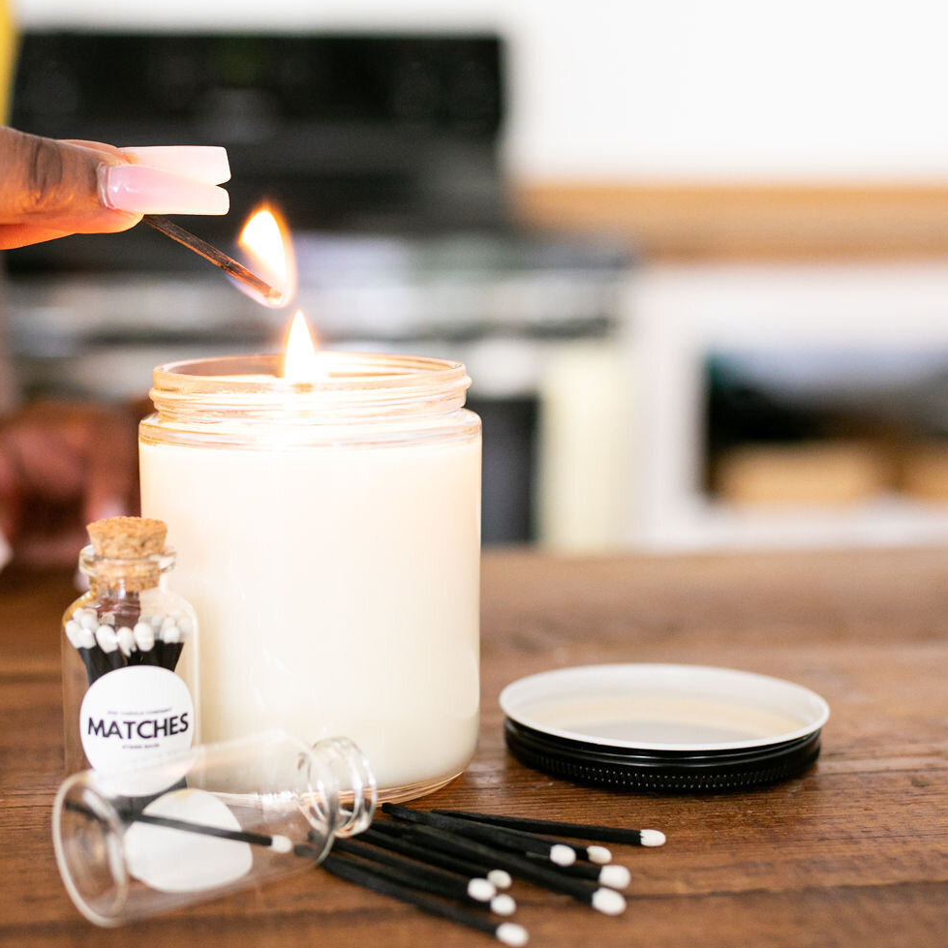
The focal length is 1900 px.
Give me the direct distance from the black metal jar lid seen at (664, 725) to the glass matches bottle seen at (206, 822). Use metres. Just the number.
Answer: 0.142
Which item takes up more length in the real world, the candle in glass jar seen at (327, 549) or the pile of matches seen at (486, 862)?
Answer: candle in glass jar
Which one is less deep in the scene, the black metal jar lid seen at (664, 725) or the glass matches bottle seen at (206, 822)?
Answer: glass matches bottle
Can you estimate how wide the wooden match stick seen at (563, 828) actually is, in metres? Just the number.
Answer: 0.003
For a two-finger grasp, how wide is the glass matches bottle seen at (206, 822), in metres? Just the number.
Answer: 0.030
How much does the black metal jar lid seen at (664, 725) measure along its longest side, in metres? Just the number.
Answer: 0.079
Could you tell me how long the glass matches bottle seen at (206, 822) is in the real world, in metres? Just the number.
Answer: 0.069
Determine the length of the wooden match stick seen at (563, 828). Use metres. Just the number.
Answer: 0.049
